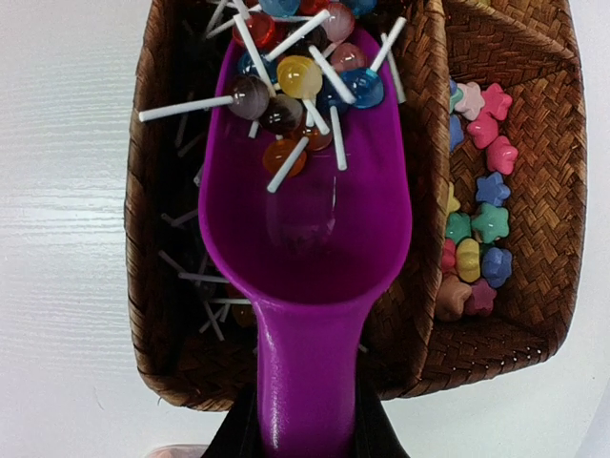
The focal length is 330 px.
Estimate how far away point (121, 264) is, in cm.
15.8
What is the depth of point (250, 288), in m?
0.069
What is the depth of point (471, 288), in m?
0.160
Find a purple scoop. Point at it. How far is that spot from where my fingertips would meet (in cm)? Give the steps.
Where the fingertips would meet: pixel (296, 396), depth: about 9.3 cm
Purple scoop: pixel (312, 250), depth: about 10.8 cm
Forward = object depth - fingertip depth = 10.8 - 9.3 = 1.5 cm
Right of the fingertips: about 0.5 cm
Down from the fingertips: about -4.5 cm
Straight-line distance = sqrt(forward^2 + right^2 + down^2) = sqrt(1.5^2 + 0.5^2 + (-4.5)^2) = 4.8 cm
